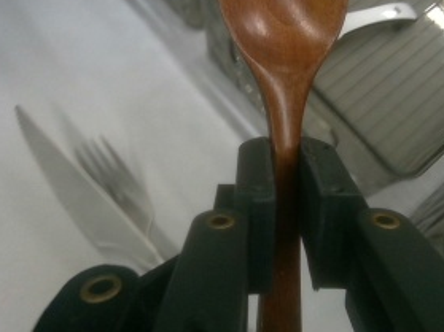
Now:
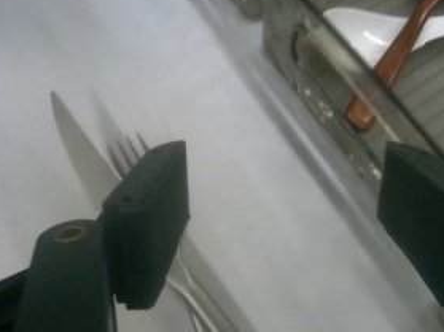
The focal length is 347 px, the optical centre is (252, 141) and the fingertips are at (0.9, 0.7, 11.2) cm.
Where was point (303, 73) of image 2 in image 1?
[242, 71]
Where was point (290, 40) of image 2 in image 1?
[228, 45]
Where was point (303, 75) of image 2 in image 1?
[242, 73]
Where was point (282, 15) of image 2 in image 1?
[219, 24]
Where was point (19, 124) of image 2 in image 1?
out of view
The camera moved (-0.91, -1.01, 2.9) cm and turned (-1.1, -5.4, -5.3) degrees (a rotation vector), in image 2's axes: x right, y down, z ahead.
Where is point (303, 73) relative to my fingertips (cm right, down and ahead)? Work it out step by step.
In image 1: (242, 71)
Lens distortion: small
Corrected for the turn = (242, 71) rotated by (1.1, 5.4, 5.3) degrees = (282, 65)
Disparity in x = 282 − 303 = -21 px
Pixels from centre = 282 − 252 = 30 px
Depth = (focal length × move right − pixels from centre × move ahead) / disparity = (347 × (-0.91) − 30 × 2.9) / (-21) = (-315.77 − 87) / (-21) = -402.77 / (-21) = 19.2 cm
Right of the camera = (x − centre x) × depth / focal length = (303 − 252) × 19.2 / 347 = 2.8 cm
Down from the camera = (y − centre y) × depth / focal length = (73 − 141) × 19.2 / 347 = -3.8 cm
Offset = (right, down, depth) − fingertips = (2.8, -3.8, 19.2) − (0.9, 0.7, 11.2) = (1.9, -4.5, 8.0) cm
Between the fingers? no
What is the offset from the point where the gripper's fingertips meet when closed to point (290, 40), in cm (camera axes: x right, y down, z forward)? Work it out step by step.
In image 1: (228, 45)
Lens distortion: small
Corrected for the turn = (228, 45) rotated by (1.1, 5.4, 5.3) degrees = (270, 38)
Disparity in x = 270 − 290 = -20 px
Pixels from centre = 270 − 252 = 18 px
Depth = (focal length × move right − pixels from centre × move ahead) / disparity = (347 × (-0.91) − 18 × 2.9) / (-20) = (-315.77 − 52.2) / (-20) = -367.97 / (-20) = 18.4 cm
Right of the camera = (x − centre x) × depth / focal length = (290 − 252) × 18.4 / 347 = 2.0 cm
Down from the camera = (y − centre y) × depth / focal length = (40 − 141) × 18.4 / 347 = -5.4 cm
Offset = (right, down, depth) − fingertips = (2.0, -5.4, 18.4) − (0.9, 0.7, 11.2) = (1.1, -6.1, 7.2) cm
Between the fingers? no
